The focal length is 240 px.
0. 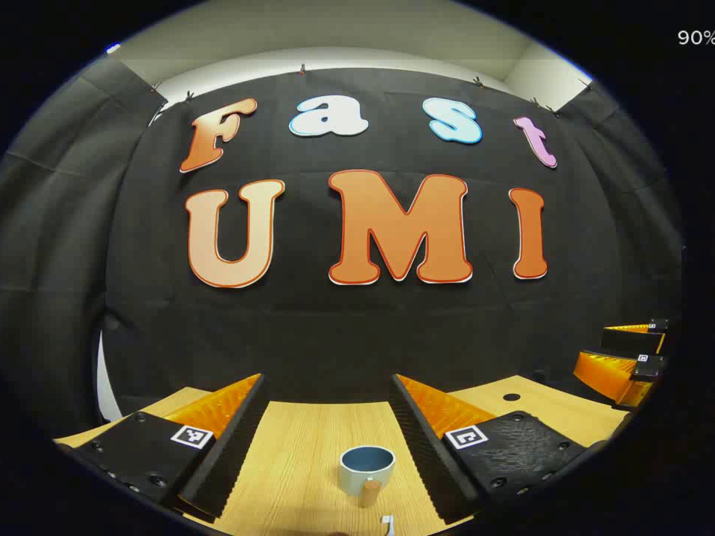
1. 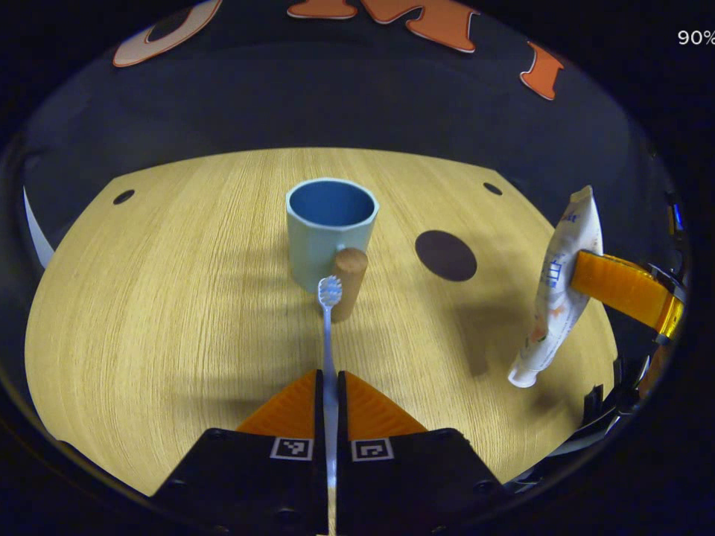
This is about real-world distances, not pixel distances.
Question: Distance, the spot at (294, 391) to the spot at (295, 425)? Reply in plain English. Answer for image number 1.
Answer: Close to 3 cm.

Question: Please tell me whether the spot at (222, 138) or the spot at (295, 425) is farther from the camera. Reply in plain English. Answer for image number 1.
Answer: The spot at (222, 138) is more distant.

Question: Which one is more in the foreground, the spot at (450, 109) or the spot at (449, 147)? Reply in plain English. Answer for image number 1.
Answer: The spot at (450, 109), it seems.

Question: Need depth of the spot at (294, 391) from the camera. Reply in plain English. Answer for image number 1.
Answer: Its depth is about 11 cm.

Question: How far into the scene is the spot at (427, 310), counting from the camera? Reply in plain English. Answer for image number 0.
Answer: It's roughly 61 cm from the lens.

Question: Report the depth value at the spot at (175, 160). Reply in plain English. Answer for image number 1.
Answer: Its depth is about 37 cm.

